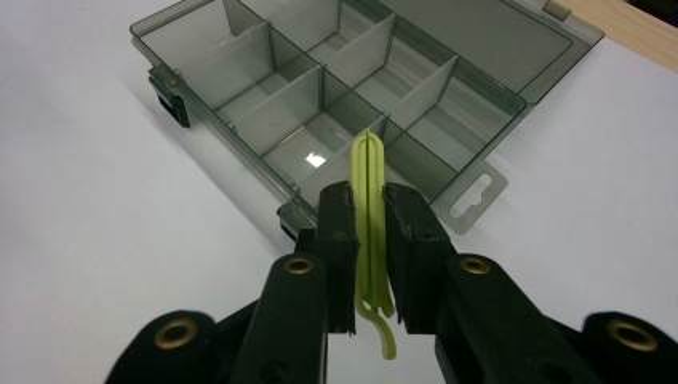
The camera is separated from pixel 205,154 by 21.3 cm.
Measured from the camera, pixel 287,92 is 18.6 cm away.
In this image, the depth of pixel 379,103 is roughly 23.6 cm.
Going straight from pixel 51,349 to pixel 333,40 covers 24.9 cm.
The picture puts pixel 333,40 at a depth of 26.1 cm.
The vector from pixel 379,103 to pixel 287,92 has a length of 7.5 cm.
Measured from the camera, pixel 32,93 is 22.9 cm away.
